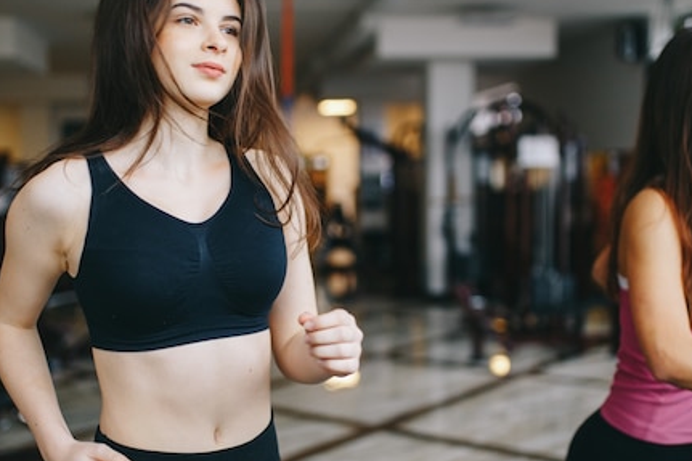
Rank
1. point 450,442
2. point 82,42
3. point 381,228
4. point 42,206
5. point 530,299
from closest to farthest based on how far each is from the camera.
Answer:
point 42,206, point 450,442, point 530,299, point 82,42, point 381,228

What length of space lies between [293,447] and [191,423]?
3206 mm

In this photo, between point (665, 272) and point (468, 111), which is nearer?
point (665, 272)

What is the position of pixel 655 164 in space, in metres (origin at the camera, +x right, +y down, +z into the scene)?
(0.60, -0.13, 1.67)

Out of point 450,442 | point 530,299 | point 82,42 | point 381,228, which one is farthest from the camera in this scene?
point 381,228

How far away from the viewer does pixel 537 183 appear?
26.4 feet

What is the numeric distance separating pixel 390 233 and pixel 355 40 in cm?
283

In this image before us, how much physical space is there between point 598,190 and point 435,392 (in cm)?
463

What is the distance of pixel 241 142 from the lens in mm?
1306

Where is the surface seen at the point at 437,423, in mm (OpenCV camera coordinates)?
(500, 1053, 4639)

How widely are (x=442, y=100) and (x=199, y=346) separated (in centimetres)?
941

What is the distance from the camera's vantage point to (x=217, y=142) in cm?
131

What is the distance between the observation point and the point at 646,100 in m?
1.70

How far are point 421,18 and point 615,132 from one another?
9.50ft

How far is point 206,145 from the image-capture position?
127 centimetres

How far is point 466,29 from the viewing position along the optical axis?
32.4 ft

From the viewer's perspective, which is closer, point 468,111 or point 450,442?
point 450,442

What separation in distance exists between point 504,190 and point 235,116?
276 inches

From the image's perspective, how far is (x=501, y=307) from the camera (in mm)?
7637

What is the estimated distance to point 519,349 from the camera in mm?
6794

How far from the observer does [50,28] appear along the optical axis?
10.1m

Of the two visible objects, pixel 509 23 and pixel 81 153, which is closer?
pixel 81 153

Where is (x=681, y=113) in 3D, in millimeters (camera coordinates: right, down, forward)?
(619, -216, 1603)
